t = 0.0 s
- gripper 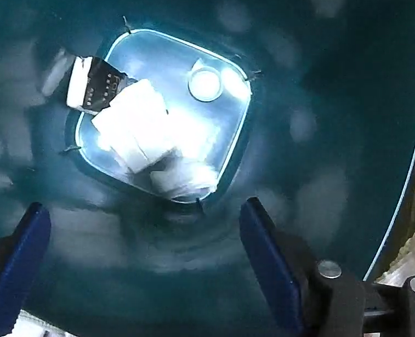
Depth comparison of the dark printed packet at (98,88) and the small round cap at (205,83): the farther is the small round cap.
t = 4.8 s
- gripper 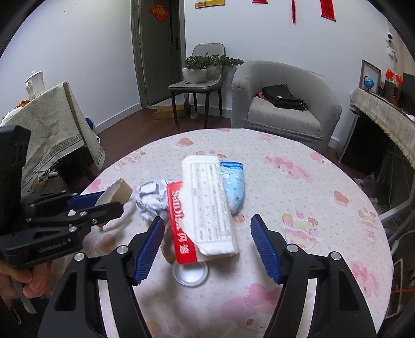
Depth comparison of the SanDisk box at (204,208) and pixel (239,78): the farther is pixel (239,78).
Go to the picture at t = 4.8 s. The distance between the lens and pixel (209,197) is 10.7 centimetres.
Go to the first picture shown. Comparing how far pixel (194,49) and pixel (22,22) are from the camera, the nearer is pixel (22,22).
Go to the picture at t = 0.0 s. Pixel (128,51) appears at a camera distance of 37.1 centimetres.
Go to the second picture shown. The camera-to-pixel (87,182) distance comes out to 97.0 centimetres.
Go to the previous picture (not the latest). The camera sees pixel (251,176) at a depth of 34.6 centimetres.
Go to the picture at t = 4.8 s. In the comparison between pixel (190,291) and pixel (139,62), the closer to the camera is pixel (190,291).
